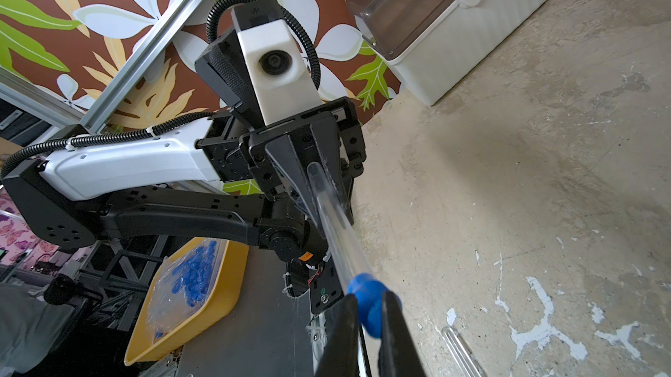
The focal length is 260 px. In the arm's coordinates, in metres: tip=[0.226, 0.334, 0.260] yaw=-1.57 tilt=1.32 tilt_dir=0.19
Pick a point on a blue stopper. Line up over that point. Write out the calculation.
Blue stopper: at (369, 289)
Going straight down, the gripper lands at: (368, 309)
Offset right in the image ≈ 0.002 m
Offset up in the image ≈ 0.006 m
Image right, in the arm's axes = (cos(yaw), sin(yaw)) = (cos(-1.57), sin(-1.57)) = (0.001, -1.000)
Image up, in the arm's axes = (-sin(yaw), cos(yaw)) = (1.000, 0.001)
Move = offset right * image right + offset up * image up = 0.002 * (0.001, -1.000) + 0.006 * (1.000, 0.001) = (0.006, -0.002) m
Goal = tip + move = (0.226, 0.334) + (0.006, -0.002) = (0.232, 0.332) m
Length of the move = sqrt(0.006^2 + (-0.002)^2) = 0.006 m
Lined up already (within 0.02 m)? 0.006 < 0.02, so yes
